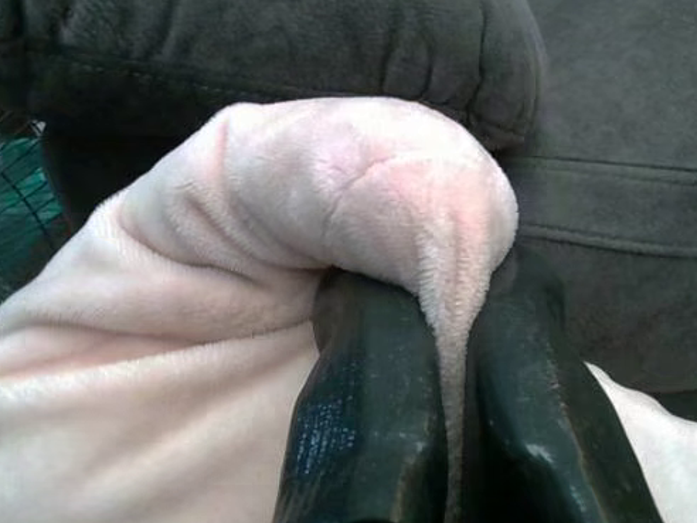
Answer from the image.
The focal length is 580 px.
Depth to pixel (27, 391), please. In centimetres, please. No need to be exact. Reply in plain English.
From the viewpoint of this photo, pixel (27, 391) is 11 centimetres away.

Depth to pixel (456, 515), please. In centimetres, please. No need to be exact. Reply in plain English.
From the viewpoint of this photo, pixel (456, 515) is 7 centimetres away.

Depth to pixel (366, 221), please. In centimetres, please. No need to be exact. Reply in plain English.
From the viewpoint of this photo, pixel (366, 221) is 7 centimetres away.

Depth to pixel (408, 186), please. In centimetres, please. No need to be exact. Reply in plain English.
From the viewpoint of this photo, pixel (408, 186) is 7 centimetres away.

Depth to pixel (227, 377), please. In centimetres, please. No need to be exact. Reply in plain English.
From the viewpoint of this photo, pixel (227, 377) is 11 centimetres away.

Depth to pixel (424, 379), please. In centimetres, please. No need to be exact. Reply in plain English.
From the viewpoint of this photo, pixel (424, 379) is 6 centimetres away.

